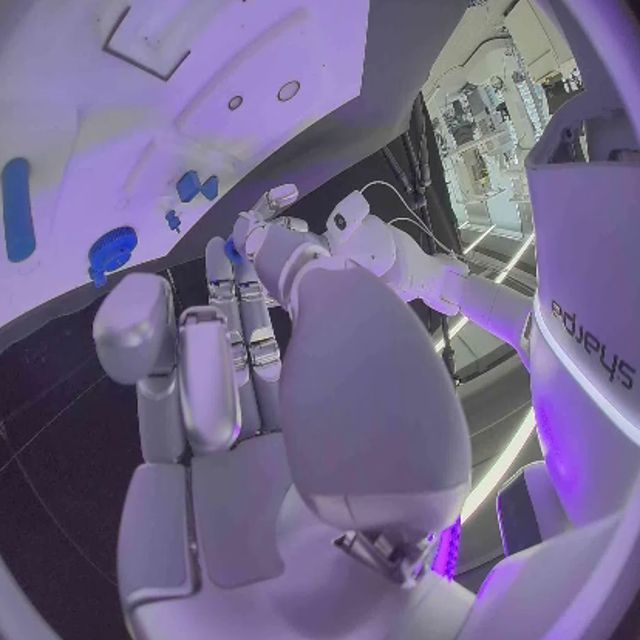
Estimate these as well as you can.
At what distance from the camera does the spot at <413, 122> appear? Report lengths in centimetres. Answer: 48.4 cm
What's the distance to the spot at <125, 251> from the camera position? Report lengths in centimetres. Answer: 16.3 cm
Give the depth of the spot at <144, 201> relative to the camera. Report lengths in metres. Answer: 0.144 m
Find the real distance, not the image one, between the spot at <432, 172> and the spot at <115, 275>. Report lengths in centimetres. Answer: 156.9 cm
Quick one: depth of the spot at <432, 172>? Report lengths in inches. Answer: 44.3 in
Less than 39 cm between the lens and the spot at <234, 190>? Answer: yes
